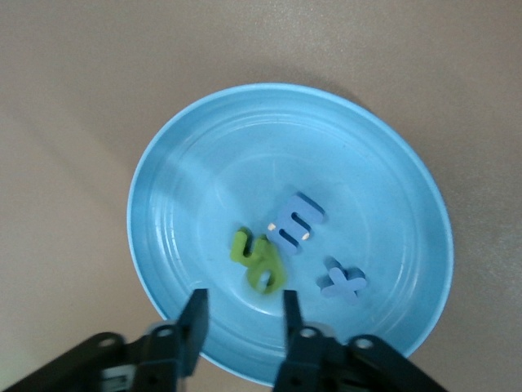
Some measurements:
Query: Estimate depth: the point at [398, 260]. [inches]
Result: Estimated at 7.2 in.
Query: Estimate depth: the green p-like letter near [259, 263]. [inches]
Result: Estimated at 8.5 in.
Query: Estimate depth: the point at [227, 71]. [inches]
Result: Estimated at 7.5 in.
